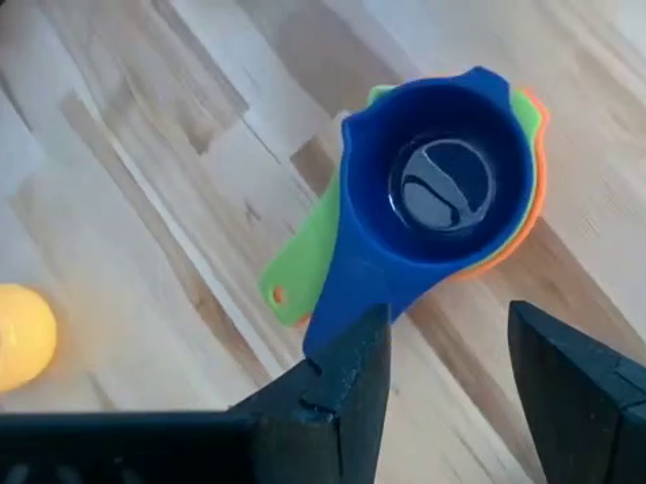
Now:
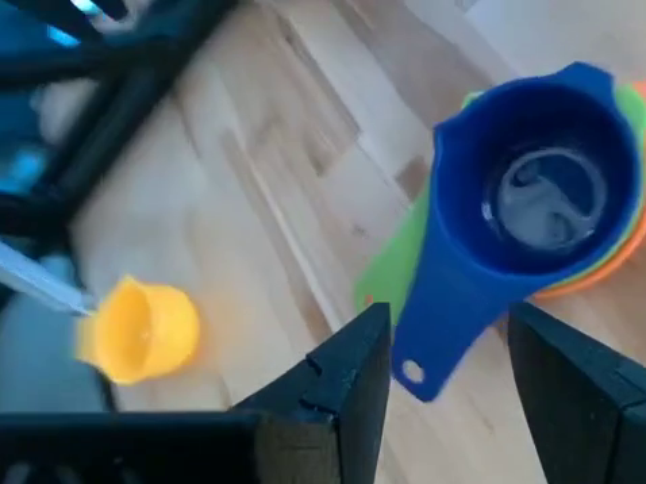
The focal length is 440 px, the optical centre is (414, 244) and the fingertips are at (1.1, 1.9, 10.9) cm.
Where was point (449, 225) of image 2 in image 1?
[361, 216]
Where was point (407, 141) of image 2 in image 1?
[298, 118]
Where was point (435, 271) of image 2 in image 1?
[350, 261]
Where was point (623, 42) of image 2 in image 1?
[508, 43]
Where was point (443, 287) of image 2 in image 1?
[359, 276]
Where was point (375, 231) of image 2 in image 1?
[270, 214]
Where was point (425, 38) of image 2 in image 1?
[316, 12]
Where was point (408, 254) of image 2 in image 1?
[321, 245]
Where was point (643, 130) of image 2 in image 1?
[534, 133]
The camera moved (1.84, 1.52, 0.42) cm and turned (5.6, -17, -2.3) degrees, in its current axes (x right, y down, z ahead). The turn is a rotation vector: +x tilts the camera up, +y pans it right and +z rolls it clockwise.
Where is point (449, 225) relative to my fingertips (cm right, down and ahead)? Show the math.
Match in image 1: (361, 216)
Lens distortion: small
With the camera's turn undone = (361, 216) rotated by (-5.6, 17, 2.3) degrees = (493, 260)
Parallax in x = 493 - 449 = 44 px
Pixels from centre = 493 - 414 = 79 px
Depth = (focal length * move right - pixels from centre * move ahead) / parallax = (440 * 1.84 - 79 * 0.42) / 44 = (809.6 - 33.18) / 44 = 776.42 / 44 = 17.6 cm
Right of the camera = (x - centre x) * depth / focal length = (449 - 414) * 17.6 / 440 = 1.4 cm
Down from the camera = (y - centre y) * depth / focal length = (225 - 244) * 17.6 / 440 = -0.8 cm
Offset = (right, down, depth) - fingertips = (1.4, -0.8, 17.6) - (1.1, 1.9, 10.9) = (0.3, -2.7, 6.7) cm
Between the fingers? no
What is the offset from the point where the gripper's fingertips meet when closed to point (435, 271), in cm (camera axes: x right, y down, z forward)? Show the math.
Match in image 1: (350, 261)
Lens distortion: small
With the camera's turn undone = (350, 261) rotated by (-5.6, 17, 2.3) degrees = (480, 305)
Parallax in x = 480 - 435 = 45 px
Pixels from centre = 480 - 414 = 66 px
Depth = (focal length * move right - pixels from centre * move ahead) / parallax = (440 * 1.84 - 66 * 0.42) / 45 = (809.6 - 27.72) / 45 = 781.88 / 45 = 17.4 cm
Right of the camera = (x - centre x) * depth / focal length = (435 - 414) * 17.4 / 440 = 0.8 cm
Down from the camera = (y - centre y) * depth / focal length = (271 - 244) * 17.4 / 440 = 1.1 cm
Offset = (right, down, depth) - fingertips = (0.8, 1.1, 17.4) - (1.1, 1.9, 10.9) = (-0.3, -0.8, 6.5) cm
Between the fingers? no
